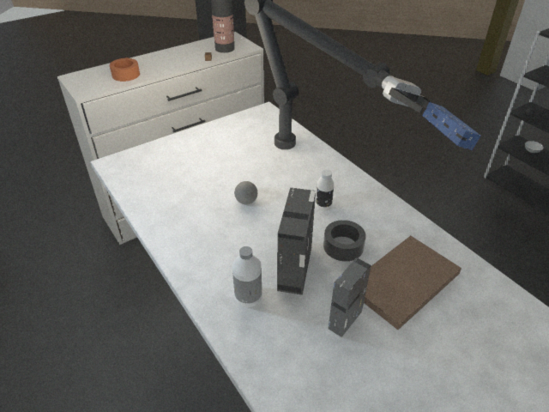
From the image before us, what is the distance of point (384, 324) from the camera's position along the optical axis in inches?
43.90

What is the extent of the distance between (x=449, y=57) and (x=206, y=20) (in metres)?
2.236

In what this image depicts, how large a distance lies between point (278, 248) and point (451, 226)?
1.563 m

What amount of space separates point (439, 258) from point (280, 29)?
3.571 meters

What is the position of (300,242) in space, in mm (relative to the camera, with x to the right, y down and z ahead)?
(58, 81, 1058)

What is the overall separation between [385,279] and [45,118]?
2.776 meters

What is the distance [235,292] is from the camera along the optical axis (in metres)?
1.139

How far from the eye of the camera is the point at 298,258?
43.10 inches

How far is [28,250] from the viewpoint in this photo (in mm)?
2253

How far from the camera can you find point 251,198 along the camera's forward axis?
139.8 cm

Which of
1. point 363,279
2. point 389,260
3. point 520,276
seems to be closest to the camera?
point 363,279

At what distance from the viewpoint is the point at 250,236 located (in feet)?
4.376

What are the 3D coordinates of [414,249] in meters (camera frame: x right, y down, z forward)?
(0.373, 0.115, 1.263)

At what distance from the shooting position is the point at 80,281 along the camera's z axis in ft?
6.928

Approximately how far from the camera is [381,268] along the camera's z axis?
1213 millimetres

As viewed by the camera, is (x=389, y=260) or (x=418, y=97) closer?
(x=389, y=260)

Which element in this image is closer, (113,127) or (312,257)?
(312,257)
